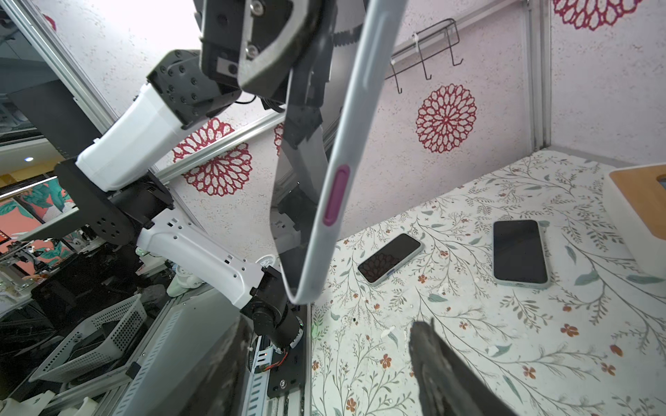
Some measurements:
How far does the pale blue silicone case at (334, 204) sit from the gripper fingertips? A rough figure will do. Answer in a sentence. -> The distance from the fingertips to the pale blue silicone case at (334, 204) is 5 cm.
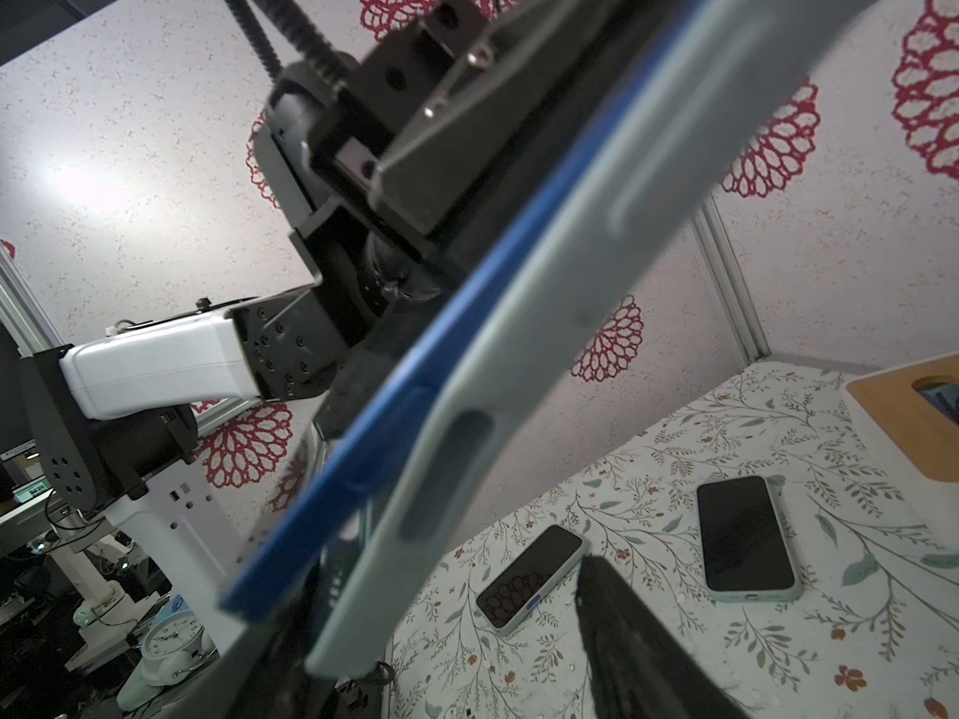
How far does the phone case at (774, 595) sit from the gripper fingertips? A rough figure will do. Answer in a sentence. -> The distance from the fingertips to the phone case at (774, 595) is 40 cm.
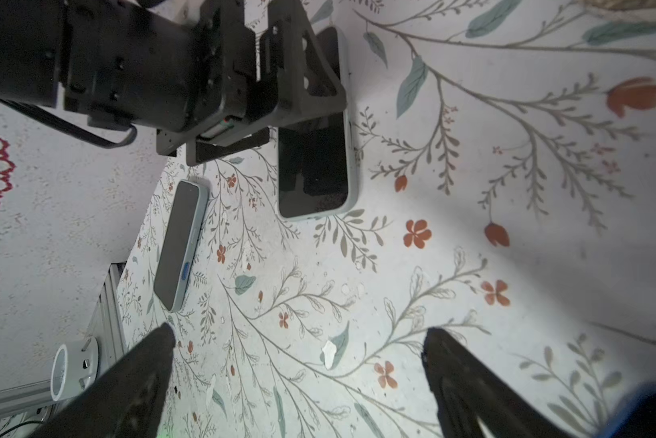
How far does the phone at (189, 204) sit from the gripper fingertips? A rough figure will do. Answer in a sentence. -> The distance from the fingertips to the phone at (189, 204) is 28 cm.
